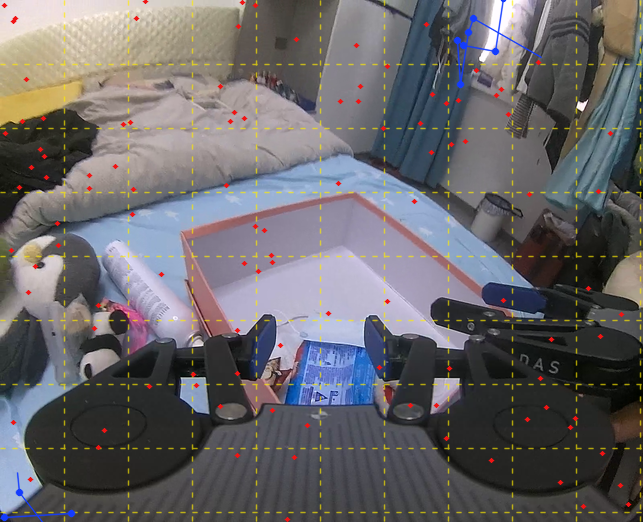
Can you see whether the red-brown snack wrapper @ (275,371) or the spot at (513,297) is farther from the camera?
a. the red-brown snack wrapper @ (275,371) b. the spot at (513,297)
a.
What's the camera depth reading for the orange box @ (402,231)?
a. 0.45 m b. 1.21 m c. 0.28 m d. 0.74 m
a.
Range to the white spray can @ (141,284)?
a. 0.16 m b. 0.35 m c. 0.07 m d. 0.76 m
b.
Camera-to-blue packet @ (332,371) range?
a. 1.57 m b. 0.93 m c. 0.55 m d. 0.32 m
d.
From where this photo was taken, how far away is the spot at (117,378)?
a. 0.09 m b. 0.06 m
b.
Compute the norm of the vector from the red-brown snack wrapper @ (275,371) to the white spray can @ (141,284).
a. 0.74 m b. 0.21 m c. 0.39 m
b.
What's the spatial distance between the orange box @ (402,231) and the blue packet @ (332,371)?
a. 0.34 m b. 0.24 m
b.
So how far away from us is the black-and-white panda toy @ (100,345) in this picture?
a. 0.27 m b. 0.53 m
a.
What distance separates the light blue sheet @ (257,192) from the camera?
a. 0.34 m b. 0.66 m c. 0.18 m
b.
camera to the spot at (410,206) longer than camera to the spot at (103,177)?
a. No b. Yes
b.
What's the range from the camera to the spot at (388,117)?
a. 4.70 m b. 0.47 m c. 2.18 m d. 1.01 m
c.
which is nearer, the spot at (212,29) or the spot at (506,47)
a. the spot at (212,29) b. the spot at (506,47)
b.
